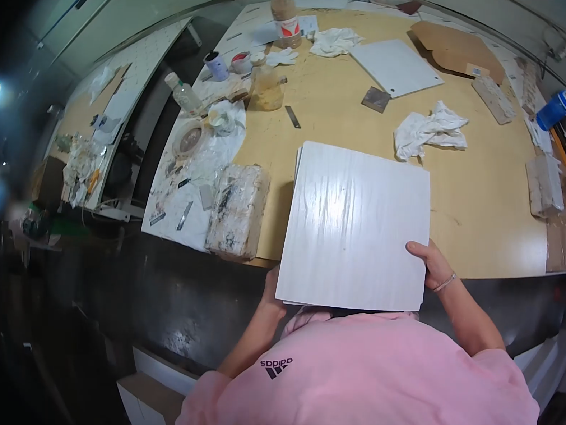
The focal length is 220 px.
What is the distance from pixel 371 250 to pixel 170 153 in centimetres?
72.8

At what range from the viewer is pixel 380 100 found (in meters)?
0.550

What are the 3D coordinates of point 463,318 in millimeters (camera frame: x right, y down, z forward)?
(321, 199, 266)

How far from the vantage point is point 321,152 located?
15.23 inches

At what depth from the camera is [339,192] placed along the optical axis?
374 mm

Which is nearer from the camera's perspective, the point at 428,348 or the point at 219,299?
the point at 428,348

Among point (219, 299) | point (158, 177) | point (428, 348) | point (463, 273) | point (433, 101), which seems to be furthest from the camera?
point (219, 299)

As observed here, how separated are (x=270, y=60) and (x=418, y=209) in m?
0.712

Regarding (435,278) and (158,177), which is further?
(158,177)

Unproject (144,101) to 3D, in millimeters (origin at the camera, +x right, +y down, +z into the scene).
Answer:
(-1113, -846, 1328)

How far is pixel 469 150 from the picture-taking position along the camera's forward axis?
1.608ft

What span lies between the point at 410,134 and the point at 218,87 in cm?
70.4

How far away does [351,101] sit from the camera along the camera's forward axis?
582 millimetres

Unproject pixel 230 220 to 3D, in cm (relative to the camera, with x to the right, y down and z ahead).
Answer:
(-11.4, 1.8, 47.2)

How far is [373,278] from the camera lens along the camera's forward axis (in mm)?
346

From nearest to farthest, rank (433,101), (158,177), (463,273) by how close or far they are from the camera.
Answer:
(463,273) → (433,101) → (158,177)

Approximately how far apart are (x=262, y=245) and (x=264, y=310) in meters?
0.196

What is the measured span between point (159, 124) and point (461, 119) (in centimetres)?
208.1

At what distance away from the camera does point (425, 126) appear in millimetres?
476

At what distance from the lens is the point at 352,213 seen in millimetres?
366

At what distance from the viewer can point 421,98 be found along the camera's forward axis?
54.5cm

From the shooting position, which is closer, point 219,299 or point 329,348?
point 329,348

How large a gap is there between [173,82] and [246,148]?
1.117ft
